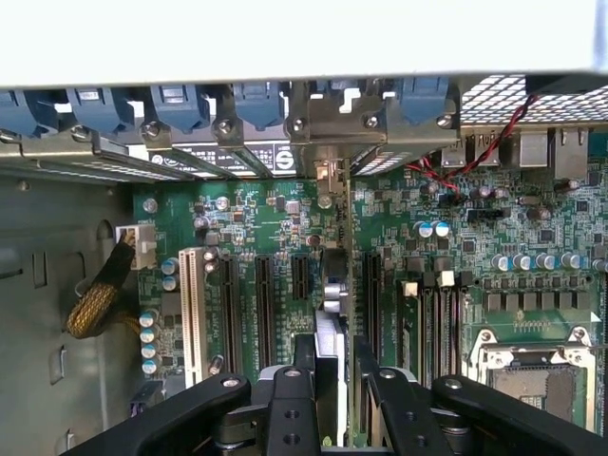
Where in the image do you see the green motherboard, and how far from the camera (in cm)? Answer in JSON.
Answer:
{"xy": [532, 247], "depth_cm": 21.6}

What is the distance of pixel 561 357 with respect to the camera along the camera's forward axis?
0.22 meters

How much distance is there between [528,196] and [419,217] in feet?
0.21

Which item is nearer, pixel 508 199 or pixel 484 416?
pixel 484 416

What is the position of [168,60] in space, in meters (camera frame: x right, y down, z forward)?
(-0.022, -0.028, 0.061)

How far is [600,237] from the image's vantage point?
21.5cm

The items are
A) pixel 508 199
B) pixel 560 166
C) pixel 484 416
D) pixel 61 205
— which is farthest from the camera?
pixel 508 199

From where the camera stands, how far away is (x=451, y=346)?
0.22 meters

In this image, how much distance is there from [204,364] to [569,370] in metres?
0.21

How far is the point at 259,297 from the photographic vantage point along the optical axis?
0.22 m

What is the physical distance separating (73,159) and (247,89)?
0.197ft

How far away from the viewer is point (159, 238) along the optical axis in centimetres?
21.6

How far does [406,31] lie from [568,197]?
206 mm

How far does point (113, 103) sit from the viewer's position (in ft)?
0.29

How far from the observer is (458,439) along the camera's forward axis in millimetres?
94

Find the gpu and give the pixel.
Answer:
(339, 314)

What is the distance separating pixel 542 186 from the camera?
0.21 meters

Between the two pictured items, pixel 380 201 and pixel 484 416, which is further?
pixel 380 201

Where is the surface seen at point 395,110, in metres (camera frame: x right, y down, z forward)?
(0.025, -0.033, 0.101)
